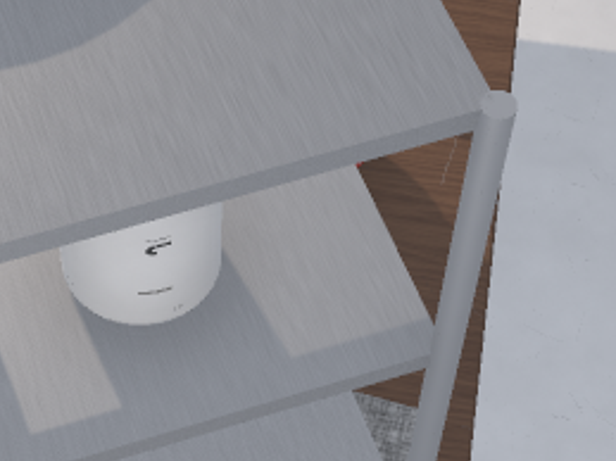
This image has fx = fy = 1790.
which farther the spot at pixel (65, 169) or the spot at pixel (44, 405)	The spot at pixel (44, 405)
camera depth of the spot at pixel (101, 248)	760 millimetres
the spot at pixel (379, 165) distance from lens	1103 millimetres
